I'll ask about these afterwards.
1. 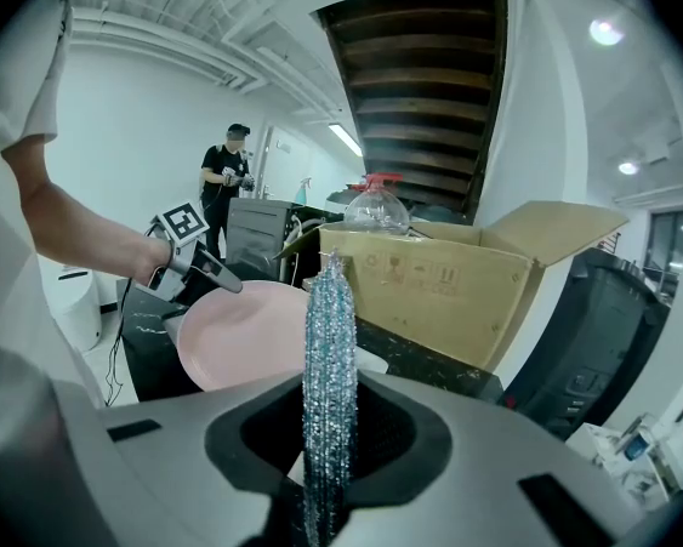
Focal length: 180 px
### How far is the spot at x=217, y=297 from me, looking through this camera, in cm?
The spot at x=217, y=297 has a depth from the camera of 29.5 cm.

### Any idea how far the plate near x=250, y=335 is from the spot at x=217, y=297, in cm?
From the plate near x=250, y=335 to the spot at x=217, y=297 it is 9.2 cm.

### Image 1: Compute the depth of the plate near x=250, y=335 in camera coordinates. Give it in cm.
The estimated depth of the plate near x=250, y=335 from the camera is 30.2 cm.

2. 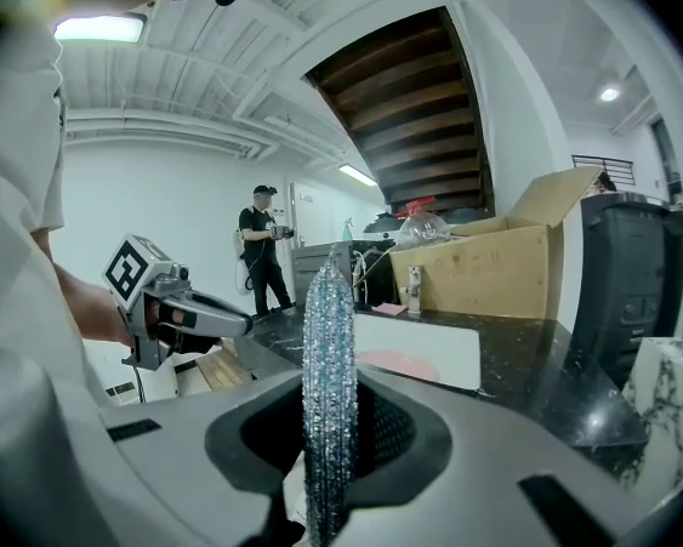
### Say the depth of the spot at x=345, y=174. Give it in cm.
Measured from the camera, the spot at x=345, y=174 is 376.5 cm away.

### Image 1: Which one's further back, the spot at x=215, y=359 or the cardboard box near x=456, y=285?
Looking at the spot at x=215, y=359 and the cardboard box near x=456, y=285, the one further back is the cardboard box near x=456, y=285.

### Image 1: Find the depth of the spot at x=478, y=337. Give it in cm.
The distance from the camera to the spot at x=478, y=337 is 36.5 cm.

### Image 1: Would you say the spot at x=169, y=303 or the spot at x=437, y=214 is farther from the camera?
Out of the spot at x=169, y=303 and the spot at x=437, y=214, the one further from the camera is the spot at x=437, y=214.

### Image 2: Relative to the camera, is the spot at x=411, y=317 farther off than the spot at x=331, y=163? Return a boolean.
False

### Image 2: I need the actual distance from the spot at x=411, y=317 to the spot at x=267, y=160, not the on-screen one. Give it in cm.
The spot at x=411, y=317 and the spot at x=267, y=160 sit about 292.8 cm from each other.

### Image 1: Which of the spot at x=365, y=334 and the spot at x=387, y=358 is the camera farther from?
Measured from the camera, the farther of the spot at x=365, y=334 and the spot at x=387, y=358 is the spot at x=365, y=334.

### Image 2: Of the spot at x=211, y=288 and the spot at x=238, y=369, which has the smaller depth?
Between the spot at x=211, y=288 and the spot at x=238, y=369, the one closer to the camera is the spot at x=238, y=369.

